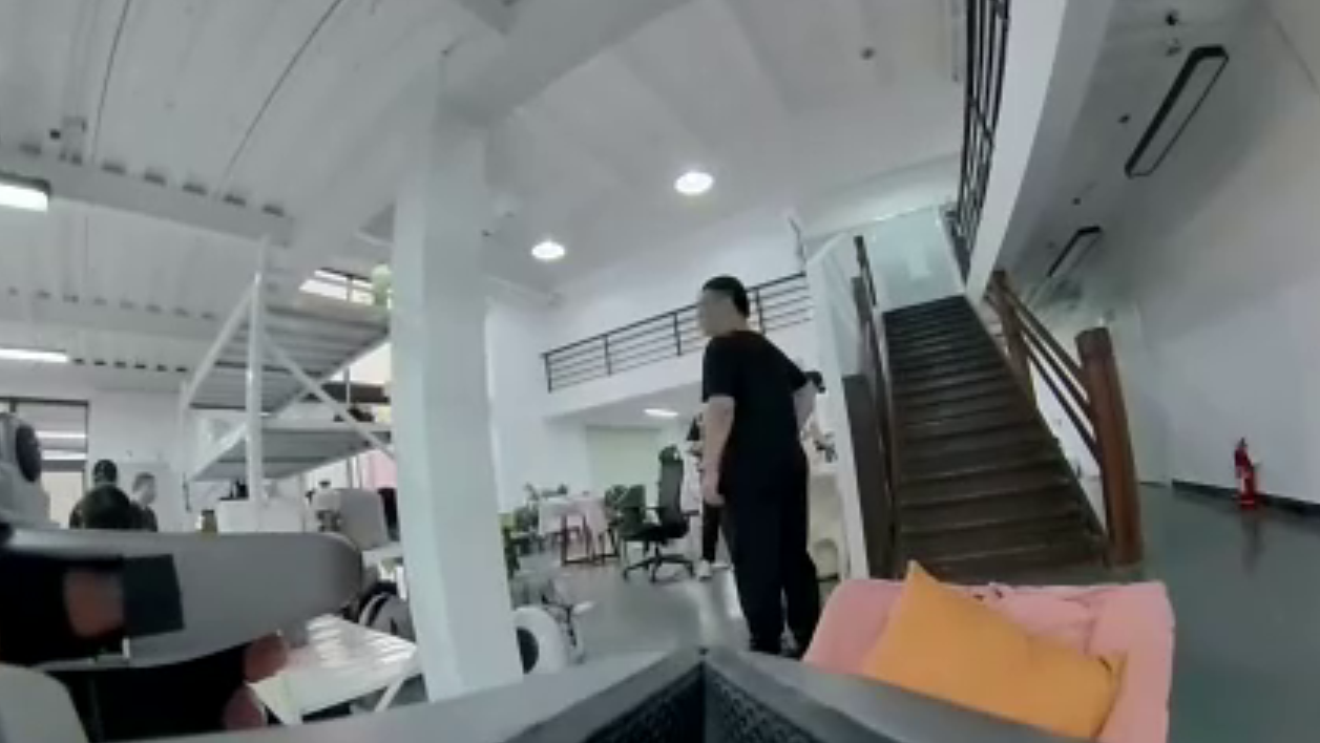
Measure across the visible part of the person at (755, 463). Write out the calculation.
Actual size ≈ 41.1 cm
Opposite edges: (703, 466), (803, 462)
Apparent size = √((803 − 703)² + (466 − 462)²) = 100 px
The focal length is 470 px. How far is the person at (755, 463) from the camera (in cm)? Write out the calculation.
Distance = focal length × actual size / apparent size = 470 × 41.1 / 100 = 193.2 cm
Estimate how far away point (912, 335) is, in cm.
538.4
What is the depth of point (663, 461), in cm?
440.9
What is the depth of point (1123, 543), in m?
1.946
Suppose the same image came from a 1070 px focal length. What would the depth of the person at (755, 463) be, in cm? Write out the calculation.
Distance = focal length × actual size / apparent size = 1070 × 41.1 / 100 = 439.8 cm
